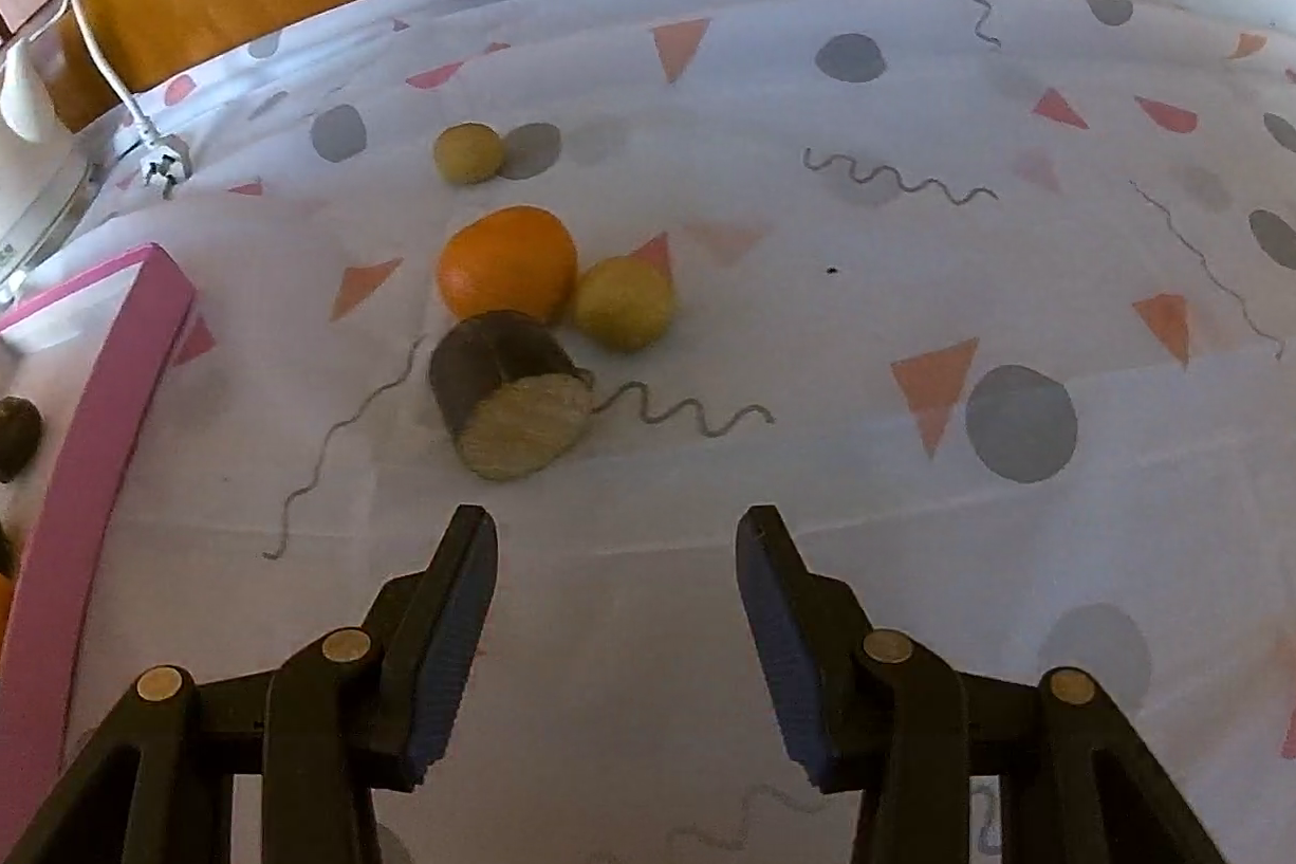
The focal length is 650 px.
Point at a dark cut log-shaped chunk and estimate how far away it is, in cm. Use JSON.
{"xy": [512, 405], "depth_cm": 14.5}
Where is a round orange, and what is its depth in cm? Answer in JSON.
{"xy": [508, 260], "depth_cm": 17.3}
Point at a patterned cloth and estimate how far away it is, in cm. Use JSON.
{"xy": [946, 562], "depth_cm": 12.3}
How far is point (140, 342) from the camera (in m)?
0.20
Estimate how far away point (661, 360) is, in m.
0.18
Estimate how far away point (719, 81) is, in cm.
24.6
